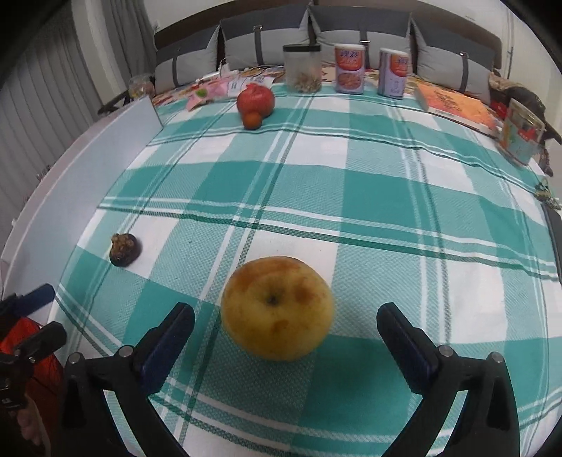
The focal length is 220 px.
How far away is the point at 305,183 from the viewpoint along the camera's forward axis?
0.729 ft

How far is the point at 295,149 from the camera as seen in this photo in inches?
10.30

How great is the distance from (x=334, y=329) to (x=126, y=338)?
185 mm

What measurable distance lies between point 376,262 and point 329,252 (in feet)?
0.128

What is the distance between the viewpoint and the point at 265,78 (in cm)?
46.0

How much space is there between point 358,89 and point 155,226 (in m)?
0.462

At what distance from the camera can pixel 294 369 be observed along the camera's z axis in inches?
5.02

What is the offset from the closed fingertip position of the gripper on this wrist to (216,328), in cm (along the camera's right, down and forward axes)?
(-5.2, 2.9, 2.0)

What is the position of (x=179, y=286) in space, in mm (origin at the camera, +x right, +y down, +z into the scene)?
(-93, 40, 173)

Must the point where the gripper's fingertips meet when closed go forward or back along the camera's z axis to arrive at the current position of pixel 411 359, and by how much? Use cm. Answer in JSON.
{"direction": "back", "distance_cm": 6.2}

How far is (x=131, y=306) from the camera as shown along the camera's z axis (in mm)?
166

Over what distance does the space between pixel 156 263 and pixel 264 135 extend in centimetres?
23.1

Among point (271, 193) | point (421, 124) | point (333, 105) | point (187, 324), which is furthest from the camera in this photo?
point (333, 105)

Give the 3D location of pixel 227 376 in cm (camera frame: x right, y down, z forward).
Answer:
(-4.0, 9.5, 12.8)

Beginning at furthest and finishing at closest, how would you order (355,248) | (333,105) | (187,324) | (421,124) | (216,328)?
(333,105) > (421,124) > (355,248) > (216,328) > (187,324)

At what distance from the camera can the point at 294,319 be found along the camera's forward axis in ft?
0.338

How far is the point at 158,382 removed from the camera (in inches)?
2.44

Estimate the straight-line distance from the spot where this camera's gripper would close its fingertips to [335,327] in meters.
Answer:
0.044

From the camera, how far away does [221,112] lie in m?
0.389

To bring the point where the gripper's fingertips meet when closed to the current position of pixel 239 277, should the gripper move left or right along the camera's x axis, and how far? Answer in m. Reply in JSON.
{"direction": "left", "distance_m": 0.026}

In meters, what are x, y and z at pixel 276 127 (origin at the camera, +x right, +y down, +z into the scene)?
(-0.012, -0.178, 0.304)

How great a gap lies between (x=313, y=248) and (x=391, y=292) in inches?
2.88

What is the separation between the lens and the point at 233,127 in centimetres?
32.9

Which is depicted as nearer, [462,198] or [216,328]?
[216,328]

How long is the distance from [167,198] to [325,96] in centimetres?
36.2

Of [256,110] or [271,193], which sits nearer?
[271,193]
